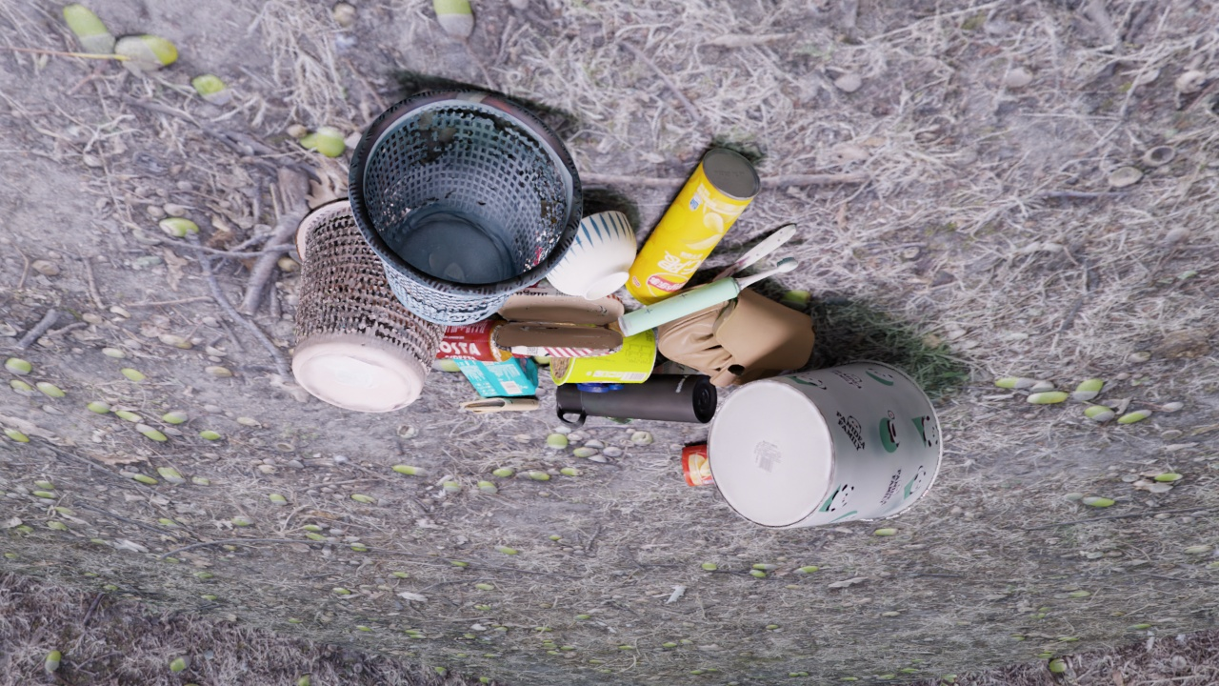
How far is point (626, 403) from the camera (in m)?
1.218
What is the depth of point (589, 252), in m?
0.981
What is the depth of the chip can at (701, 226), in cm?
99.6
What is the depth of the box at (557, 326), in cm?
107.4
